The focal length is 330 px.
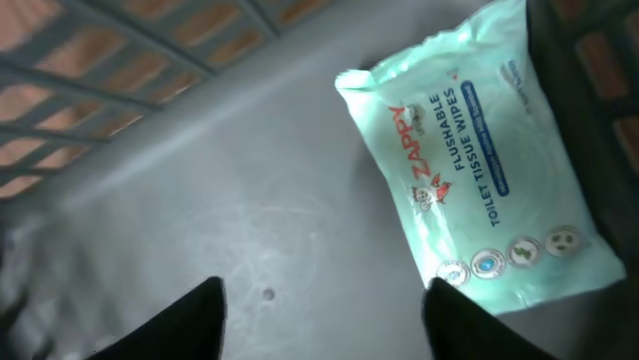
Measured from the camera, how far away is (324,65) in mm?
164

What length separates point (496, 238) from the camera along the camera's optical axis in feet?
0.47

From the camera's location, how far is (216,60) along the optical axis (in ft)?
0.49

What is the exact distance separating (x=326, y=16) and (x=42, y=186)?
18.6cm

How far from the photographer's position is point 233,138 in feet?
0.58

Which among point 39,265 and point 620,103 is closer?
point 620,103

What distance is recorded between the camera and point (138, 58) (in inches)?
4.81

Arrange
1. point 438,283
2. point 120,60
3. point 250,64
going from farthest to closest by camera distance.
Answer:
1. point 250,64
2. point 120,60
3. point 438,283

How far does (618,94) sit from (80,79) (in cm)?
20.0

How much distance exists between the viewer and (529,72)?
135 mm

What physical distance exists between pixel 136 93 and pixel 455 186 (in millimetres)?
147

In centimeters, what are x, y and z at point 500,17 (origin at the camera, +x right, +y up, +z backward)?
(7.8, 7.1, -13.9)

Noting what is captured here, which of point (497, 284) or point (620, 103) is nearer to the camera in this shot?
point (620, 103)

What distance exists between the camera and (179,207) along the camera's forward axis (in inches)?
7.47

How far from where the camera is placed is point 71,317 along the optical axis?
0.674 feet

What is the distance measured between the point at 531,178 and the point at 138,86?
173 millimetres

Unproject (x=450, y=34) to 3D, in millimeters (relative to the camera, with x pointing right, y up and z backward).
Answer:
(57, 64, -142)
